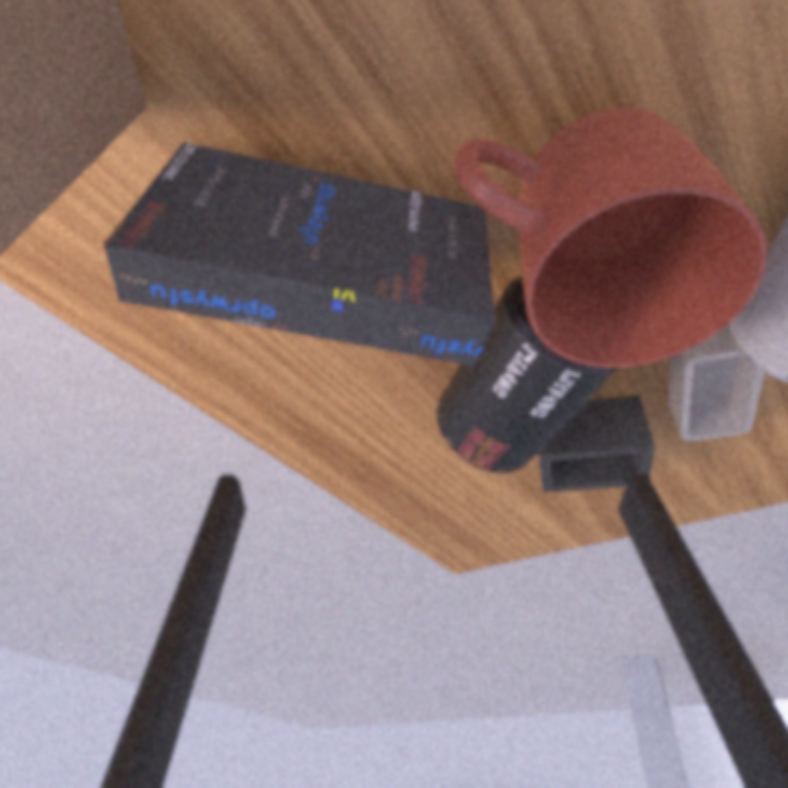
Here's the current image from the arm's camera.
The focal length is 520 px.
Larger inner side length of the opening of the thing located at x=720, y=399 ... 7.8 cm
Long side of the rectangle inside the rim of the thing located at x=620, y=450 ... 6.2 cm
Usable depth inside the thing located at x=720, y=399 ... 2.5 cm
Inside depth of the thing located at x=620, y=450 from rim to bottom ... 3.7 cm
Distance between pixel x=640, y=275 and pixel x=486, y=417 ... 11.2 cm
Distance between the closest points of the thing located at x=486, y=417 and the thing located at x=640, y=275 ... 0.6 cm
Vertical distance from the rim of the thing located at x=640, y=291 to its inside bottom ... 7.8 cm
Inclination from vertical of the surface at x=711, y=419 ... 0 deg
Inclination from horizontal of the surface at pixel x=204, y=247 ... 90 deg
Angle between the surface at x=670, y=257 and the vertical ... 4 deg
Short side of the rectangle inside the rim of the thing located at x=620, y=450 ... 3.7 cm
